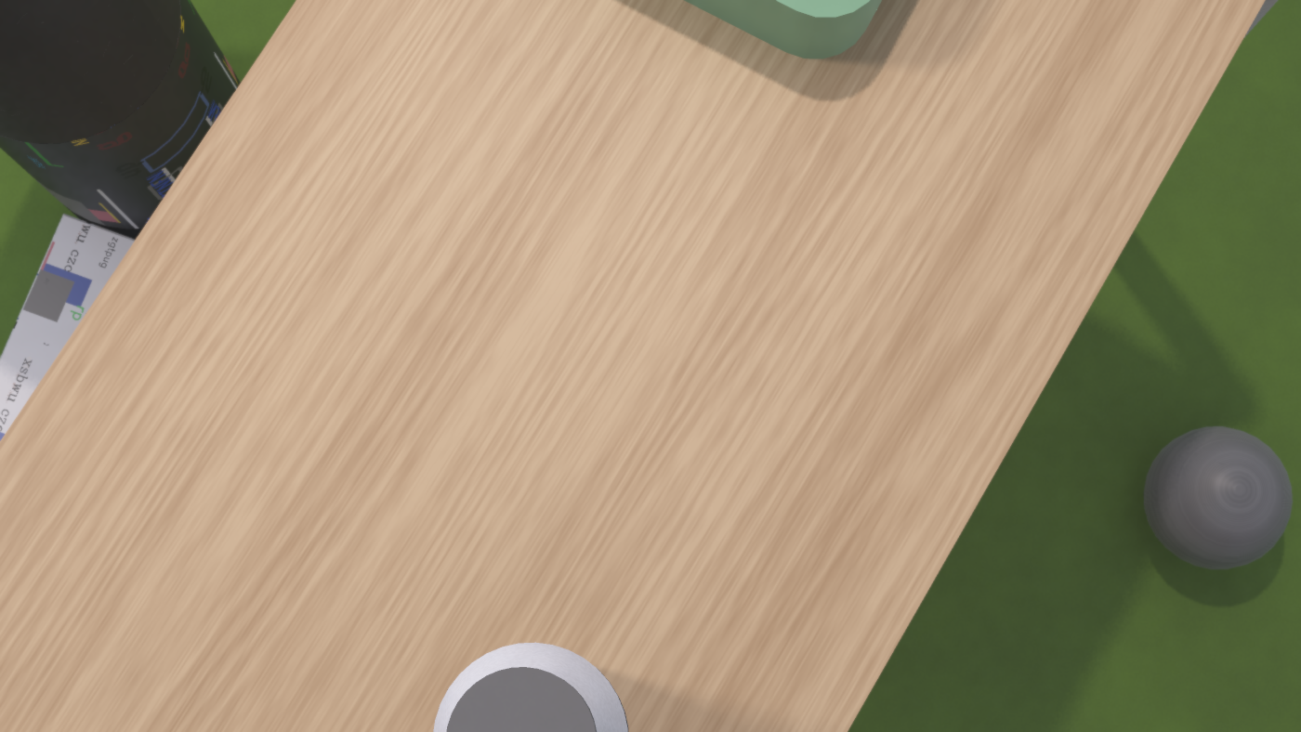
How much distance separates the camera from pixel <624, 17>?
The depth is 534 mm.
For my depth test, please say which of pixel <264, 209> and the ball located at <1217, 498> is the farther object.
It's the ball located at <1217, 498>.
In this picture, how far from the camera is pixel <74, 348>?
Depth: 516 mm.
